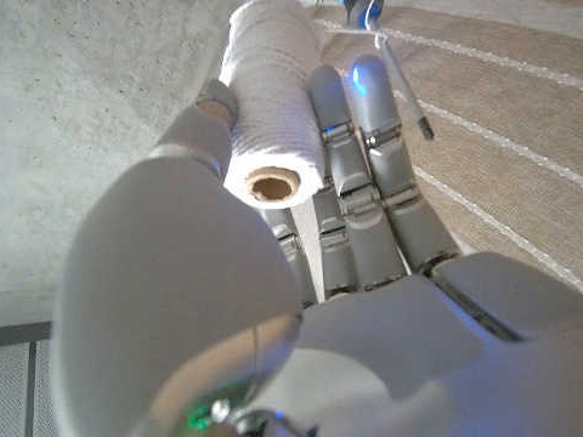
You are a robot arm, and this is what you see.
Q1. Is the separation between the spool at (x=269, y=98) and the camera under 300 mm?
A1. yes

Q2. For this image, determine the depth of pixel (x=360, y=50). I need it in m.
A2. 0.704 m

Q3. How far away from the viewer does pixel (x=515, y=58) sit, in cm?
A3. 47.7 cm

